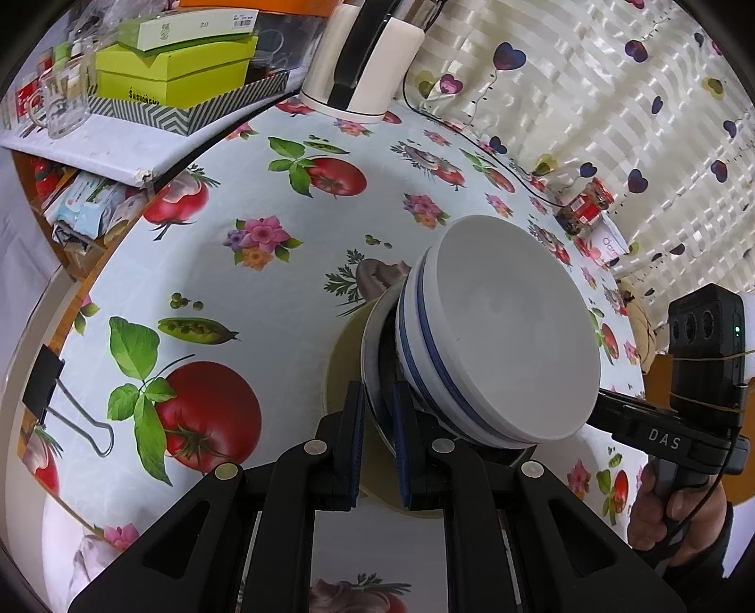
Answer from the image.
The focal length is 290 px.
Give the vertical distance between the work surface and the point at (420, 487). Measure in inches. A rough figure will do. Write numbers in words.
four inches
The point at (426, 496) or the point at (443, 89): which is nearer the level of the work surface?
the point at (443, 89)
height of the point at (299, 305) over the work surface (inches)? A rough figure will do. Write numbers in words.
zero inches
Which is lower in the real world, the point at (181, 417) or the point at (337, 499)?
the point at (181, 417)
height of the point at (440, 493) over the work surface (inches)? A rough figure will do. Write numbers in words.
four inches
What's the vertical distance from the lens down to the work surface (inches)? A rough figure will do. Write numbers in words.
seven inches
